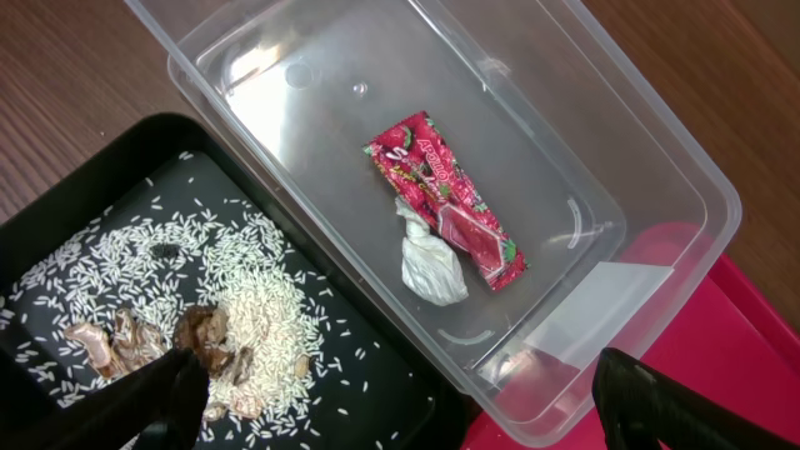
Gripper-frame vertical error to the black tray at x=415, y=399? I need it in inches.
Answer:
For the arm to point straight at the black tray at x=415, y=399, its up/down shift in the gripper's frame is 6.2 inches down.
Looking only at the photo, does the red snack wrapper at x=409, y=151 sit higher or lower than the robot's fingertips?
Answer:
The red snack wrapper at x=409, y=151 is higher in the photo.
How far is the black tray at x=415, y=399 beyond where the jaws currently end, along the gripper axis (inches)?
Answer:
5.0 inches ahead.
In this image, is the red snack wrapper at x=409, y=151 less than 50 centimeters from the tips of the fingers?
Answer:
yep
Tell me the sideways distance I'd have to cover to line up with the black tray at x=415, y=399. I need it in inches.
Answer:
Roughly 0.4 inches to the right for the black tray at x=415, y=399.
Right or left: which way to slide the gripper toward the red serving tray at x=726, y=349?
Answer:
Right, that's it.
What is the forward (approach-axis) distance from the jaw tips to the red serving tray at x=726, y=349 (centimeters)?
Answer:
I'd say 17.8 centimeters.
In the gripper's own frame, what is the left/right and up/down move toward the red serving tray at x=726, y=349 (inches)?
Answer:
The alignment correction needed for the red serving tray at x=726, y=349 in the gripper frame is 10.4 inches to the right and 6.3 inches down.
